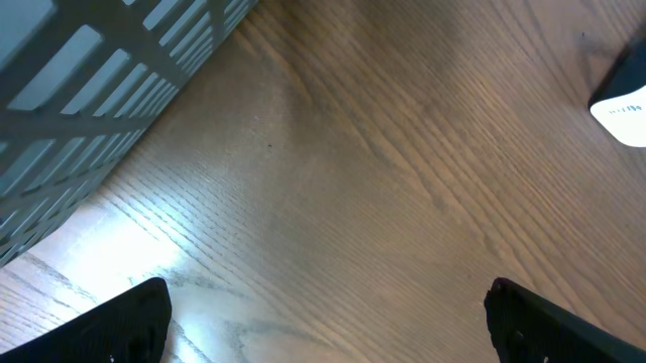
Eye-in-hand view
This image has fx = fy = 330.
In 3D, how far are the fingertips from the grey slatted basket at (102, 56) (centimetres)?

About 10.8 centimetres.

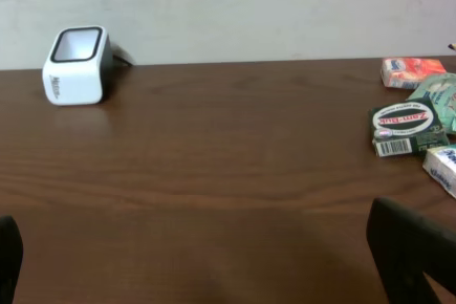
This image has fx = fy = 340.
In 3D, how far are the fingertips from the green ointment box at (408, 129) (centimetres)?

About 34.5 centimetres.

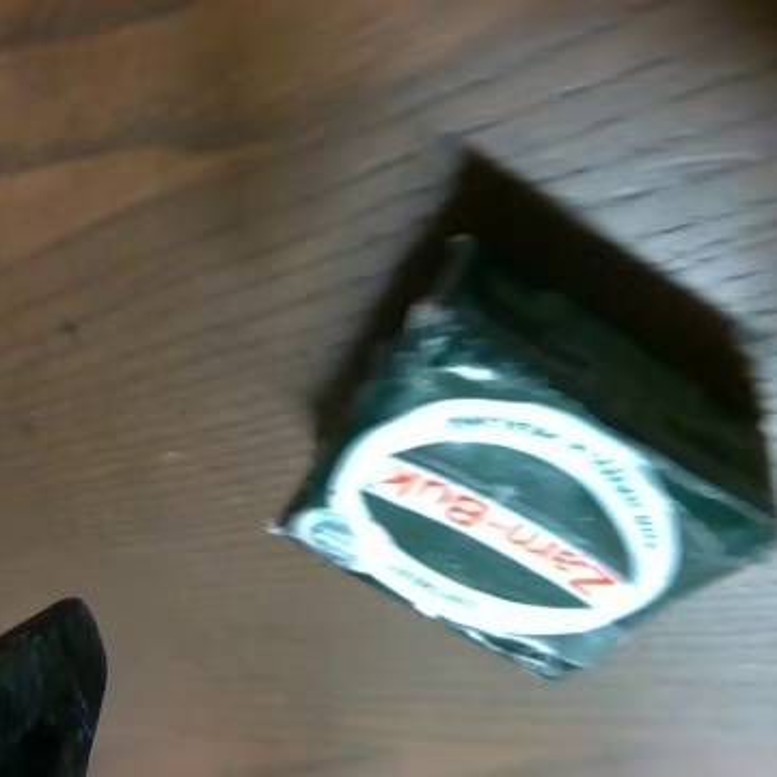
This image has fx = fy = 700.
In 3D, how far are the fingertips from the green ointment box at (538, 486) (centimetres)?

About 2.7 centimetres.

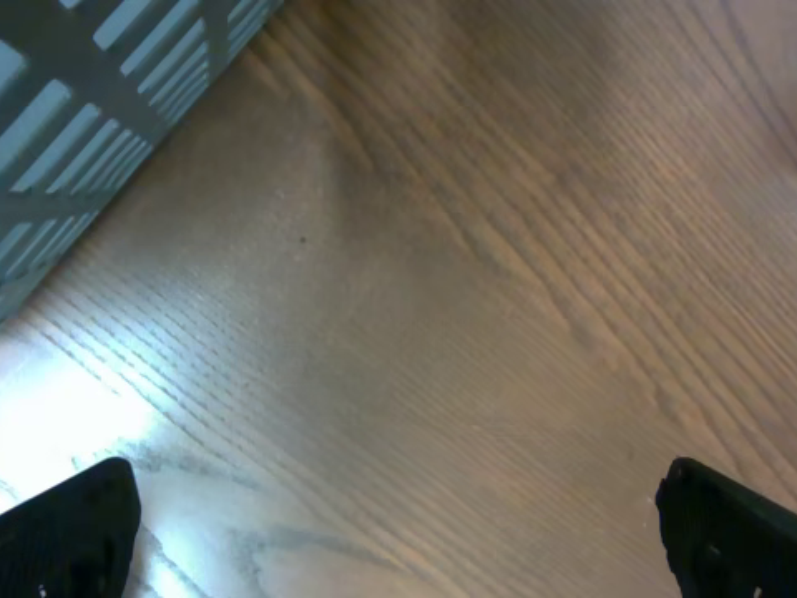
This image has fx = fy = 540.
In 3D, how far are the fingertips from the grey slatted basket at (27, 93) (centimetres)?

About 10.8 centimetres.

